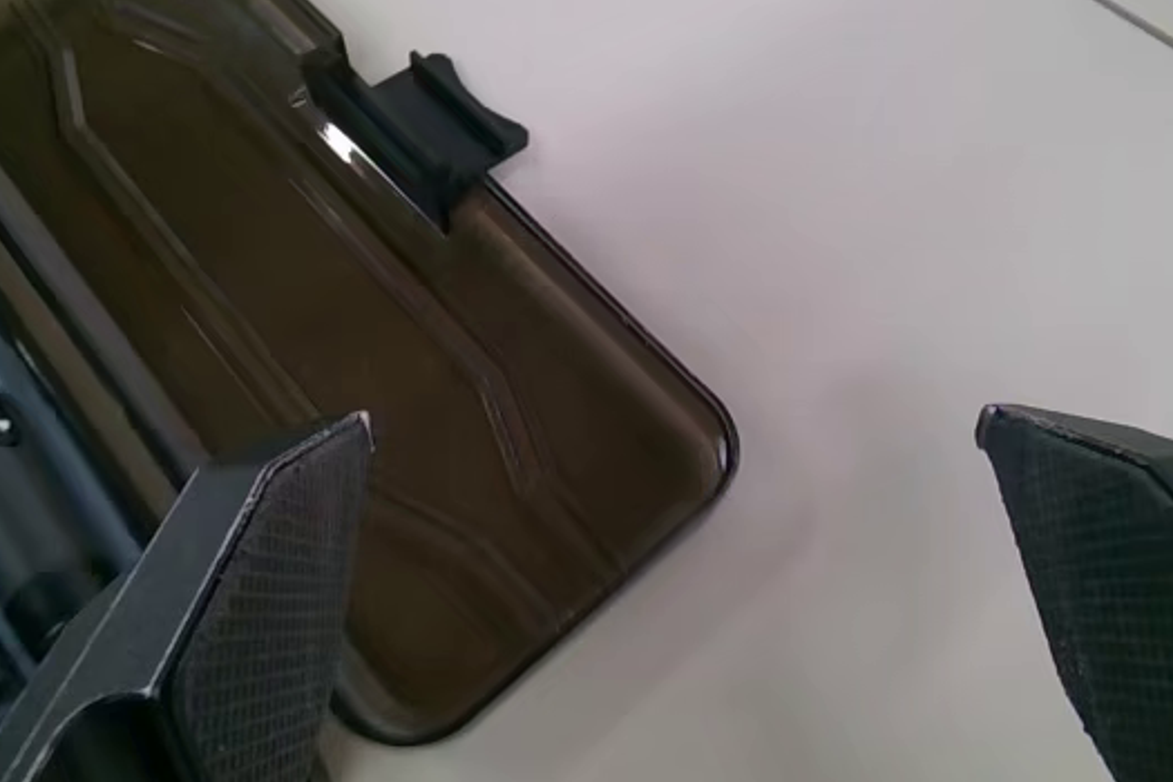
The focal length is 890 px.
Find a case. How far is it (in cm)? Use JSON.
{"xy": [126, 23], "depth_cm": 21.5}
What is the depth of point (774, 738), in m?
0.139
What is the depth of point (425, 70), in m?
0.193
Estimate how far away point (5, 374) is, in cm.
16.2
